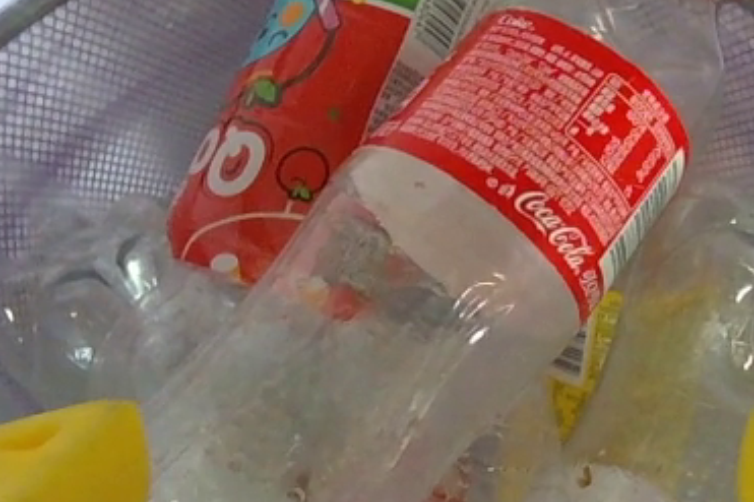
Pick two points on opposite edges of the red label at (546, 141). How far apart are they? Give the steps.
Real size ≈ 5.6 cm
Opposite edges: (449, 60), (649, 226)
Size in pixels = √((649 − 449)² + (226 − 60)²) = 260 px
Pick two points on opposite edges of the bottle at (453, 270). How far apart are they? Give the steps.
Real size ≈ 5.7 cm
Opposite edges: (337, 176), (556, 354)
Size in pixels = √((556 − 337)² + (354 − 176)²) = 282 px
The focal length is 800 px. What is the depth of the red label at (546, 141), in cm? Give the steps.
Depth = focal length × real size / size in pixels = 800 × 5.6 / 260 = 17.2 cm
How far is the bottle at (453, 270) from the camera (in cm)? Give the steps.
Depth = focal length × real size / size in pixels = 800 × 5.7 / 282 = 16.2 cm
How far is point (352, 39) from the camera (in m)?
0.202
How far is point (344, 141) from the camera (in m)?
0.198
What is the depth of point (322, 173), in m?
0.196
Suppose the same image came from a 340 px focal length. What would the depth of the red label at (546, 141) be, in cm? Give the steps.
Depth = focal length × real size / size in pixels = 340 × 5.6 / 260 = 7.3 cm
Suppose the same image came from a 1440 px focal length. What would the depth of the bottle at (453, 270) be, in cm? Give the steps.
Depth = focal length × real size / size in pixels = 1440 × 5.7 / 282 = 29.1 cm
